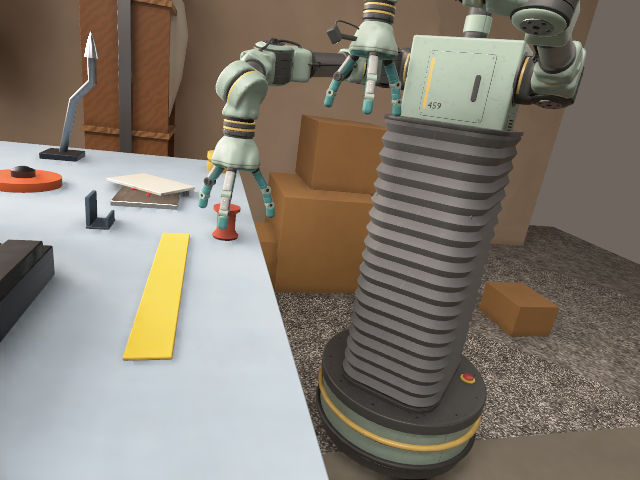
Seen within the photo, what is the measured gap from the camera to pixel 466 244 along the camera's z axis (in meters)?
1.06

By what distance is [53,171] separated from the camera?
1145 millimetres

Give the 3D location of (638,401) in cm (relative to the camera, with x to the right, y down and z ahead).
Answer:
(139.2, 70.6, 186.1)

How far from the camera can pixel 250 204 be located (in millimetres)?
3230

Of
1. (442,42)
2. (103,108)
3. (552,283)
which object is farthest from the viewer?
(552,283)

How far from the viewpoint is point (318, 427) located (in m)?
1.46

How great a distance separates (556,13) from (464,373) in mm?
1125

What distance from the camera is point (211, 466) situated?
1.124 ft

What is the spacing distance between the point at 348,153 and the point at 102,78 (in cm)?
135.2

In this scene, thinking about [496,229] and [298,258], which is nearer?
[298,258]

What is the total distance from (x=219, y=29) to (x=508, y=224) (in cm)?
286.9

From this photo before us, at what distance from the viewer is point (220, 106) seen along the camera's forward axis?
2.94m

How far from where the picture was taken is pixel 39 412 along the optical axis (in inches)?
14.58

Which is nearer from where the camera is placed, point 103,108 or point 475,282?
point 475,282

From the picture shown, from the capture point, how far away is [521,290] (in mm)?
2418

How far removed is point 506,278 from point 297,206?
5.775 feet

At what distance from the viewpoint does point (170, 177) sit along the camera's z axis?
126.3 centimetres

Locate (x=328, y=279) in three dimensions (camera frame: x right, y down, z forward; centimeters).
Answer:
(4.8, 22.5, 242.6)

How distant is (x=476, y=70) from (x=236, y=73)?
61.5 cm

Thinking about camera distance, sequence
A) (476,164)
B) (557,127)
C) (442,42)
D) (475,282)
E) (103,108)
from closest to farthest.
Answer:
(476,164) < (442,42) < (475,282) < (103,108) < (557,127)

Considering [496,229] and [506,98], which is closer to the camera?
[506,98]

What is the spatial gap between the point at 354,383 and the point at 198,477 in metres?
1.01

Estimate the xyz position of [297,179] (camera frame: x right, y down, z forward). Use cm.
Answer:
(-14.1, -37.9, 266.8)
